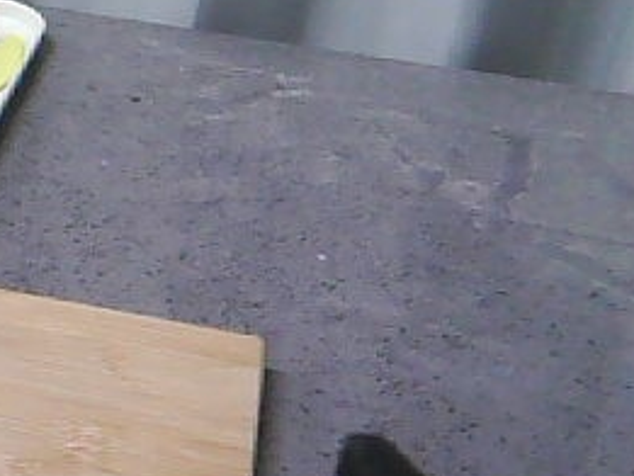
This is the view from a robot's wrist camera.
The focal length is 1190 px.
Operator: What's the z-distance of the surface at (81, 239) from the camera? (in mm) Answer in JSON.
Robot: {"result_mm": 498}
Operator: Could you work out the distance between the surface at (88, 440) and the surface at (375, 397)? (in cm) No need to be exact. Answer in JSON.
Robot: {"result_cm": 12}
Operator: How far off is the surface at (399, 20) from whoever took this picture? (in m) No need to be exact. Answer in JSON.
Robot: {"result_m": 0.76}
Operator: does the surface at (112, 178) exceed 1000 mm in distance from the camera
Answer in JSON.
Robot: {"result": false}
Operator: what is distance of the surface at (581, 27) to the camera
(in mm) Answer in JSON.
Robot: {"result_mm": 770}
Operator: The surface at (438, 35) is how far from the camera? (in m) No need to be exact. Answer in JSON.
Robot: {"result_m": 0.76}
